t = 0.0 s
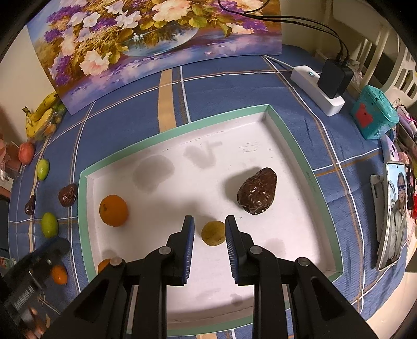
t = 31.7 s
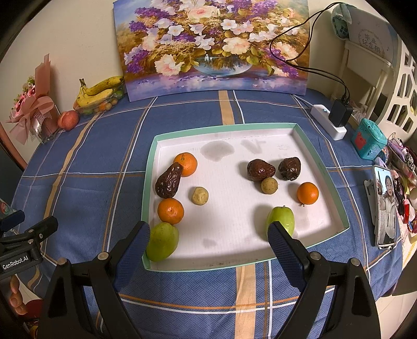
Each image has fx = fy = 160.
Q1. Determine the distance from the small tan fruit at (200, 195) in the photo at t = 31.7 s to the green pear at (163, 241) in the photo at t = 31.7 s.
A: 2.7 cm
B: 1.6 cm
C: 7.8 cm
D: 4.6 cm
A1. C

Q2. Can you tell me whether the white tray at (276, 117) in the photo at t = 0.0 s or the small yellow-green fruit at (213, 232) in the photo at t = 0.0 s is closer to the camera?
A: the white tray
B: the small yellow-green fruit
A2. B

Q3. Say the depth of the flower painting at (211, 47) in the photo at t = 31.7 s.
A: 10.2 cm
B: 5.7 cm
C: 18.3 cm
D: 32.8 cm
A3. D

